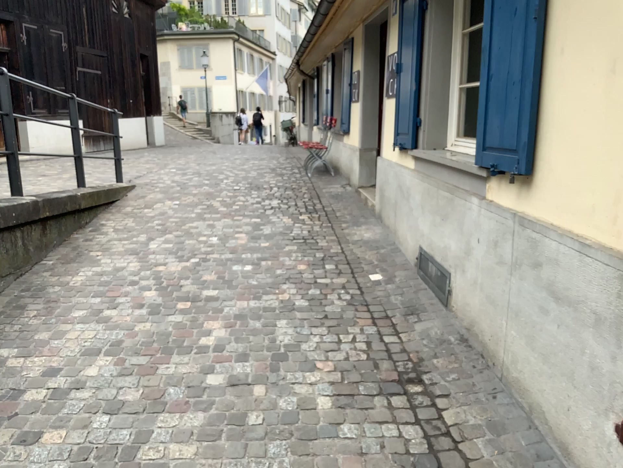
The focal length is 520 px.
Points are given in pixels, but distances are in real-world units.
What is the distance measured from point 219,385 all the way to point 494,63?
6.68ft

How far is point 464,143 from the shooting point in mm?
3912

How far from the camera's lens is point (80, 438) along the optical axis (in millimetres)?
2168

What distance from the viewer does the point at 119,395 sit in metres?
2.48

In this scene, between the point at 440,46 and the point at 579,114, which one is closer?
the point at 579,114

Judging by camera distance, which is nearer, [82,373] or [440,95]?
[82,373]

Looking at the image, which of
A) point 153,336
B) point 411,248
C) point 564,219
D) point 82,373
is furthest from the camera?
point 411,248

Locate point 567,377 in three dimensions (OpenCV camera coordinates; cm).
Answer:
(98, 54, 194)

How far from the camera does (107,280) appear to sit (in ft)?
12.7

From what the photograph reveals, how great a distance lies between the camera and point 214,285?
3.81 m

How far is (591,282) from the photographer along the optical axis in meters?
1.77

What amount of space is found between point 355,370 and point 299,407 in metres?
0.43

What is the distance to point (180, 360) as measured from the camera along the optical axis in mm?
2785

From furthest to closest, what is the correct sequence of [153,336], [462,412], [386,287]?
1. [386,287]
2. [153,336]
3. [462,412]

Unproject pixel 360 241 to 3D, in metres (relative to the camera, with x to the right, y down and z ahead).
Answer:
(0.51, 0.07, 4.88)

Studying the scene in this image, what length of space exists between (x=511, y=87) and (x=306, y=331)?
1735mm

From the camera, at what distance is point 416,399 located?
8.02ft

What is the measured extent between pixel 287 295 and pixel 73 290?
1522 millimetres

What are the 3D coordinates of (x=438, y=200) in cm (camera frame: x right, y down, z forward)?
(86, -22, 340)

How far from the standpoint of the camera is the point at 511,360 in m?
2.39

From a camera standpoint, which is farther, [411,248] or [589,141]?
[411,248]

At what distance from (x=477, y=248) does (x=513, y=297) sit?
0.46 m

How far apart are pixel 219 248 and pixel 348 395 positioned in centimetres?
243
